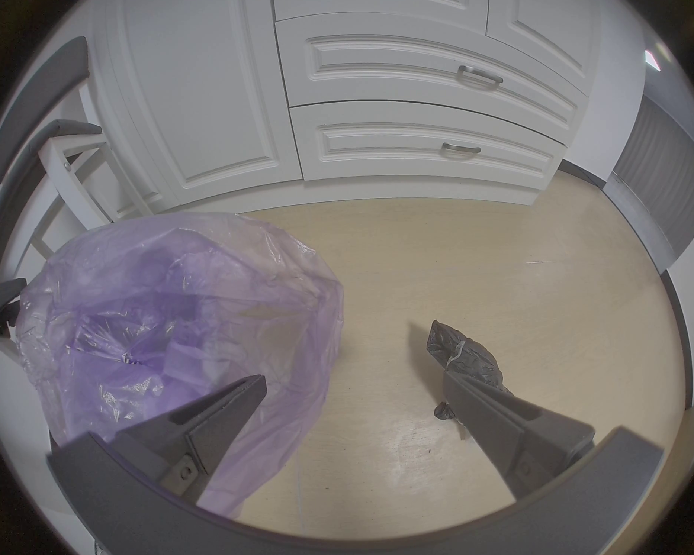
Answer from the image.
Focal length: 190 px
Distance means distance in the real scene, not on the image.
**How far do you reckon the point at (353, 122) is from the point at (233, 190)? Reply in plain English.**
About 36.1 cm.

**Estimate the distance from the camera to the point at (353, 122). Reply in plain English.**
Close to 34.4 cm.

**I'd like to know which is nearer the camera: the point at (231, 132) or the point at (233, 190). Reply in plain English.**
The point at (231, 132) sits closer.

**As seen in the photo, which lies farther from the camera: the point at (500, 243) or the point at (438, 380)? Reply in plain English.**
The point at (500, 243) is farther.

